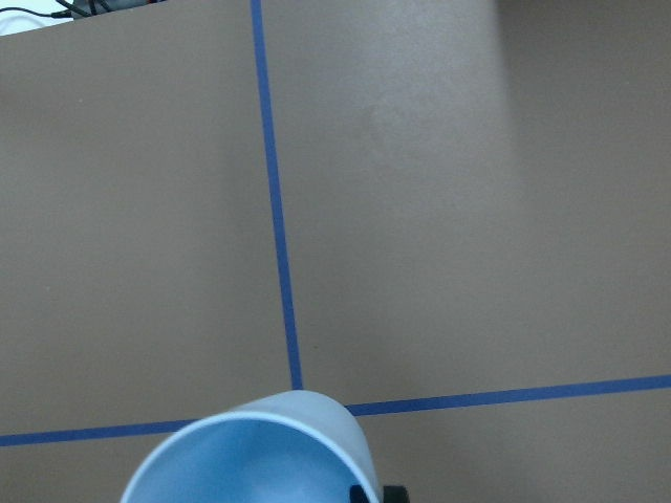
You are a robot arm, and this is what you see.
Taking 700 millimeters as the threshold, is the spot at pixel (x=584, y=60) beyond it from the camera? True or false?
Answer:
false
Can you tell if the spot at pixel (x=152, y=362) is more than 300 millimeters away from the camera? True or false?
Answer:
true
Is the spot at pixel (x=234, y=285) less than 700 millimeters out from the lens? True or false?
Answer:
true
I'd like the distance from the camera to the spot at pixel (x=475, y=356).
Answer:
Measured from the camera, the spot at pixel (x=475, y=356) is 402 millimeters away.
